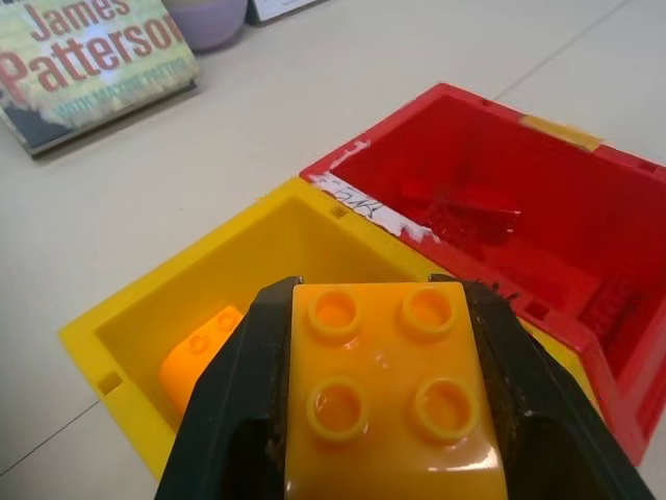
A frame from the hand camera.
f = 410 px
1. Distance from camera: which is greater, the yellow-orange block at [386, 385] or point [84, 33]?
point [84, 33]
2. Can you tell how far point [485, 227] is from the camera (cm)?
about 24.7 centimeters
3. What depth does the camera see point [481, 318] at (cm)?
about 7.8 centimeters
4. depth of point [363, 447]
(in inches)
about 2.5 inches
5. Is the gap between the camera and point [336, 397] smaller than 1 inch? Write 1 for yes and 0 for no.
0
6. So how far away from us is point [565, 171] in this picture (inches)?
about 8.4 inches
